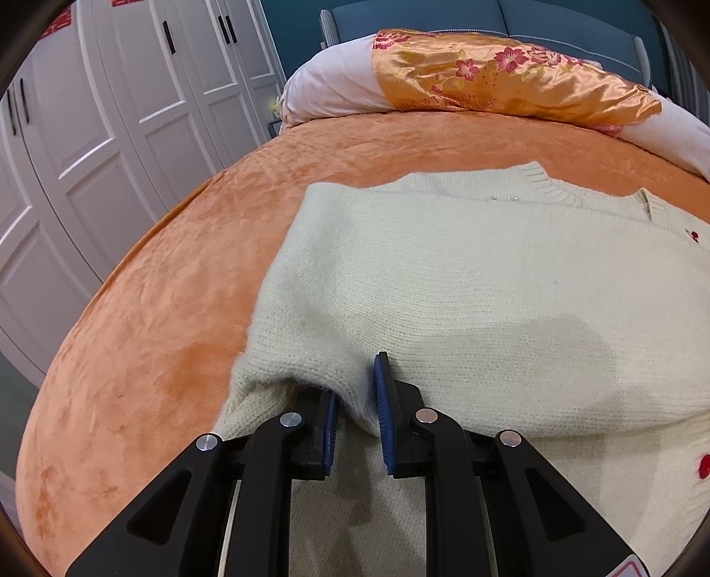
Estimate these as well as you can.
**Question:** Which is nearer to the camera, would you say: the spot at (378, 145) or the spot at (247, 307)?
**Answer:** the spot at (247, 307)

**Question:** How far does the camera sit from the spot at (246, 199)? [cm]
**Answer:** approx. 32.0 cm

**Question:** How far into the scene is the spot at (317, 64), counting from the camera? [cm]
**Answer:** approx. 56.5 cm

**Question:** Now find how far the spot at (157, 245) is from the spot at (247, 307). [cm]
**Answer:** approx. 25.8 cm

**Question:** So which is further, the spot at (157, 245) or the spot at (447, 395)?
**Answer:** the spot at (157, 245)

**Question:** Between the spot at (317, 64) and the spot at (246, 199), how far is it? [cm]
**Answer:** approx. 58.9 cm

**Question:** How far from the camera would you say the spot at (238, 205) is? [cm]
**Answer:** approx. 31.4 cm

